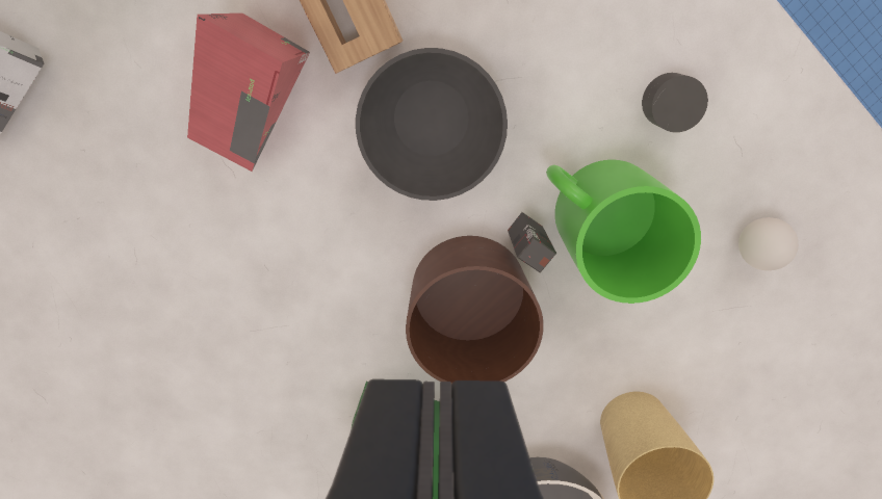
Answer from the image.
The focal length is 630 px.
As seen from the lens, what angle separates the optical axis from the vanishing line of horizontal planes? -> 69°
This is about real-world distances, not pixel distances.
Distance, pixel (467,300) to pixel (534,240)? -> 9.5 cm
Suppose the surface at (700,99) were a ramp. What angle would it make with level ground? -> 0°
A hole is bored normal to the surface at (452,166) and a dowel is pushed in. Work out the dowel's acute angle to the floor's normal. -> 49°
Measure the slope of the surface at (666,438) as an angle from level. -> 86°
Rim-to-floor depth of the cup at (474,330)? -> 6.2 cm
